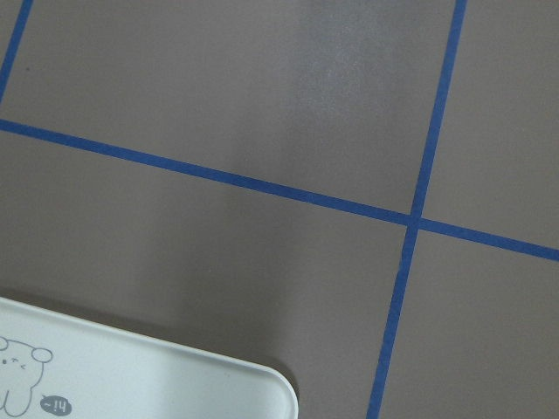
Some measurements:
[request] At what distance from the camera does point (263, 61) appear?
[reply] ~14.6 in
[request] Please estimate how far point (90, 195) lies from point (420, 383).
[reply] ~13.1 in
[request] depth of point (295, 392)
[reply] ~13.6 in
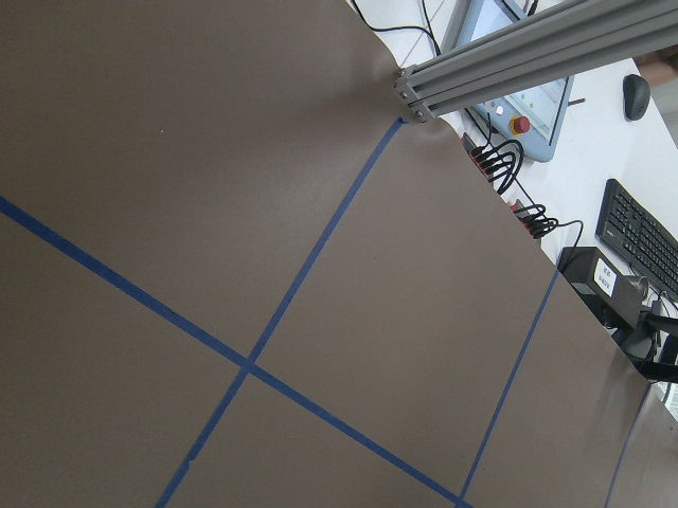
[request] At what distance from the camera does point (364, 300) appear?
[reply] ~23.0 in
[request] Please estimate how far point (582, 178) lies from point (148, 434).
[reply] ~38.2 in
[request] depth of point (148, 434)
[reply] ~17.6 in
